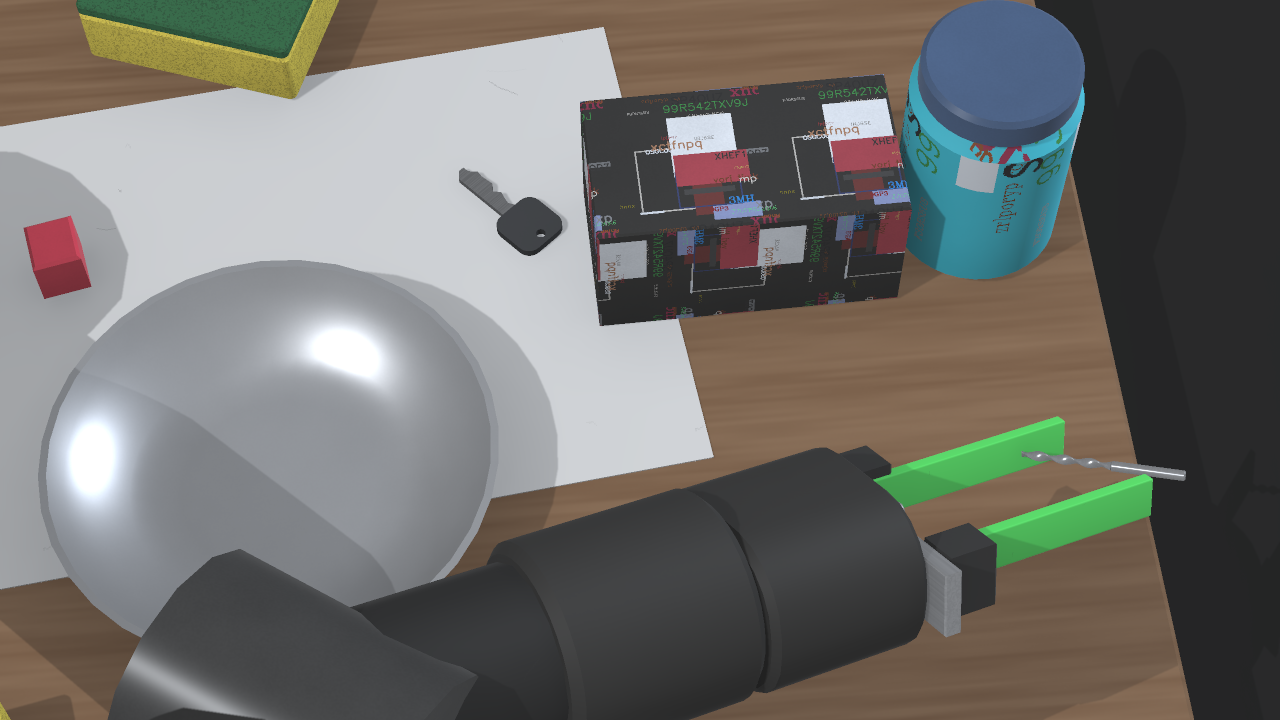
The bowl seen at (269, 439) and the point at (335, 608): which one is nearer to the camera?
the point at (335, 608)
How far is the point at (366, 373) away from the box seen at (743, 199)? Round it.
16 centimetres
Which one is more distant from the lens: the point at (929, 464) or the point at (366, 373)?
the point at (366, 373)
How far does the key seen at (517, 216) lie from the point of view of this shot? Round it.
98 centimetres
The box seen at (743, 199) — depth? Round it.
91 centimetres
